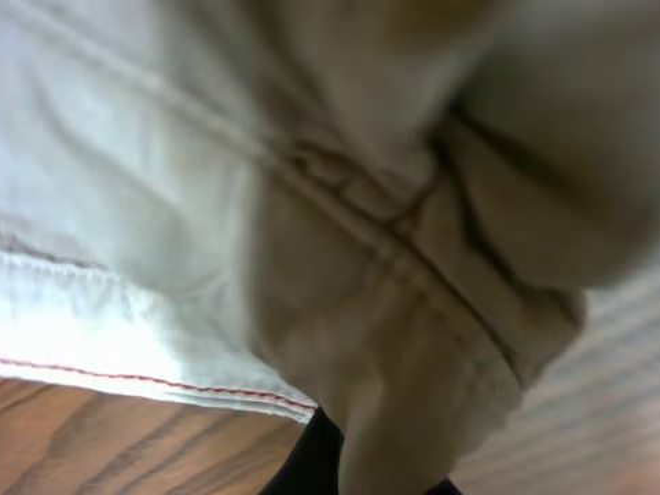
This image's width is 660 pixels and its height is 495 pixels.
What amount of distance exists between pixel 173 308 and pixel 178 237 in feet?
0.063

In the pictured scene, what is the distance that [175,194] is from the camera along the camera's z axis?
3.73 inches

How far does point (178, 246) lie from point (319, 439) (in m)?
0.053

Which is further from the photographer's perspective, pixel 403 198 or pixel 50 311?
pixel 50 311

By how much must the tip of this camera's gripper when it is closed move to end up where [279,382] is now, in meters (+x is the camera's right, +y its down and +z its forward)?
(-0.018, -0.001, 0.015)

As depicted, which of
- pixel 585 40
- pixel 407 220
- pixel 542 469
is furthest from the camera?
pixel 542 469

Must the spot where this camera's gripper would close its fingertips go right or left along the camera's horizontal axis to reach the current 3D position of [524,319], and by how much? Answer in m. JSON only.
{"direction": "right", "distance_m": 0.033}

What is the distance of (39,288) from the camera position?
112 millimetres

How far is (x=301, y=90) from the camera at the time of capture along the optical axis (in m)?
0.081

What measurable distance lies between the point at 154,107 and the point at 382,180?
46 mm

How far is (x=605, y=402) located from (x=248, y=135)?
0.096 metres

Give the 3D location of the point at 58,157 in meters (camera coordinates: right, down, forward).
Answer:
(-0.056, -0.019, 0.097)

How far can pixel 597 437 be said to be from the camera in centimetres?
10.0

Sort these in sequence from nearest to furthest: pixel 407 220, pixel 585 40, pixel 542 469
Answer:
pixel 585 40, pixel 407 220, pixel 542 469

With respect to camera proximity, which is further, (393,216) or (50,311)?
(50,311)

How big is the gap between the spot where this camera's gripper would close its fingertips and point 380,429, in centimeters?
2.2

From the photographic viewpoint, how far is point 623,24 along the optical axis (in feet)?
0.206

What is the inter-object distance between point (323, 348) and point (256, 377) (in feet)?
0.077

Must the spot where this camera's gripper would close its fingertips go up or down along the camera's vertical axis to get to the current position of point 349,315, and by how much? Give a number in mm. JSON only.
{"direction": "up", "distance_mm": 20}

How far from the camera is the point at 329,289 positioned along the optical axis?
94 millimetres

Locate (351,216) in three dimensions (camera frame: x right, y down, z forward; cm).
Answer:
(0.4, -0.6, 8.9)

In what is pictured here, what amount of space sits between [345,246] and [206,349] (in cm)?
4.6

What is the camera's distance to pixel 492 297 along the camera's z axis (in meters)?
0.087

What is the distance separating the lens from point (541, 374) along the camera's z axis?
94 mm

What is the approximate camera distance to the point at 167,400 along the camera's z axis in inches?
4.72

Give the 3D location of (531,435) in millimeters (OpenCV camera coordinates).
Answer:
(49, 45, 104)
